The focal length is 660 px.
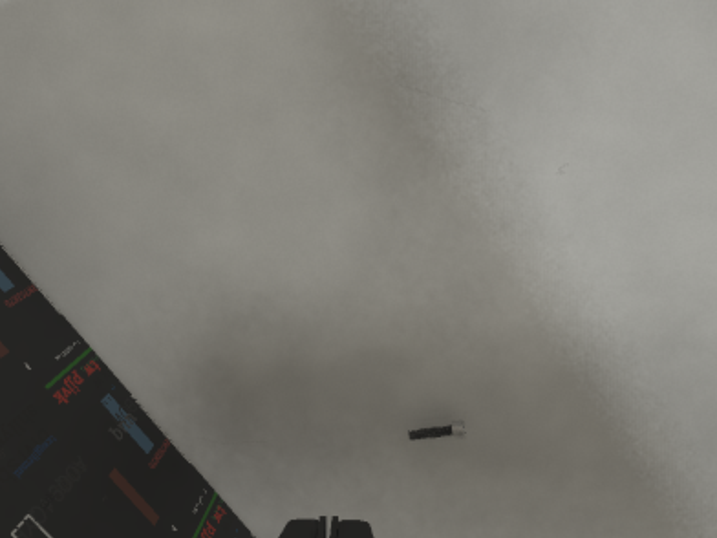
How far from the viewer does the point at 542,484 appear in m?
0.23

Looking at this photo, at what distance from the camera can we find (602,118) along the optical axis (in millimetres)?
186

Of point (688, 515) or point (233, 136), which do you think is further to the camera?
point (688, 515)

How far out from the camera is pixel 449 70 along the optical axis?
187mm

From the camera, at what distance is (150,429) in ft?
0.76

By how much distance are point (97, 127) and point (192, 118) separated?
3.0 centimetres

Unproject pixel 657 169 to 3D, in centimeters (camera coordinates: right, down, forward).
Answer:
(8.7, -2.9, 18.9)

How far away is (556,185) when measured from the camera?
0.19 metres

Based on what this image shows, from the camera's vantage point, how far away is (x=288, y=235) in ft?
0.68

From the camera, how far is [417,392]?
22.1 cm

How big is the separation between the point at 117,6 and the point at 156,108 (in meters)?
0.03

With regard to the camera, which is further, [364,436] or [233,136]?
[364,436]

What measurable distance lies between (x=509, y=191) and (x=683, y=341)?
0.245ft

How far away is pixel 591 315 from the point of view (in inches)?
8.08

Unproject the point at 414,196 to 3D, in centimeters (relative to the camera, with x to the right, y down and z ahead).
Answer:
(1.7, -2.2, 19.9)

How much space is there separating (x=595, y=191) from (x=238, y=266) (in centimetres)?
11.3
